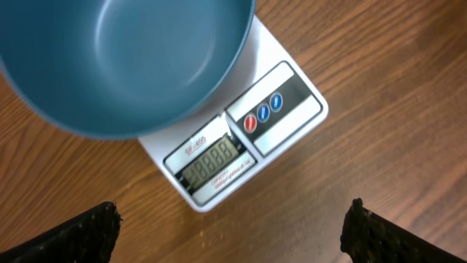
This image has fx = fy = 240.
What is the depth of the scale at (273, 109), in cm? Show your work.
Real size ≈ 15.1 cm
Edges: (164, 176), (295, 63)
Size in the image = √((295 − 164)² + (176 − 63)²) = 173 px
Distance from the camera = focal length × real size / size in the image = 240 × 15.1 / 173 = 20.9 cm
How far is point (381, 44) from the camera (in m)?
0.211
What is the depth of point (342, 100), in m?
0.215
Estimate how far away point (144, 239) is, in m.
0.237
